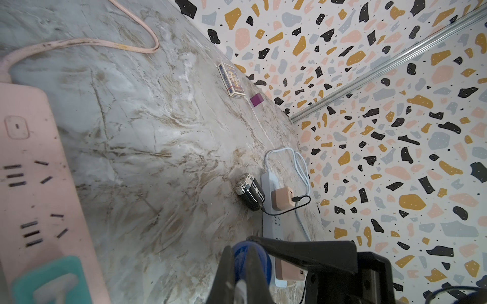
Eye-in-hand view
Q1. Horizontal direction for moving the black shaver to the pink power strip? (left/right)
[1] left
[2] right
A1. 1

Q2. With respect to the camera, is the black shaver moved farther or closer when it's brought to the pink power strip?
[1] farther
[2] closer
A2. 2

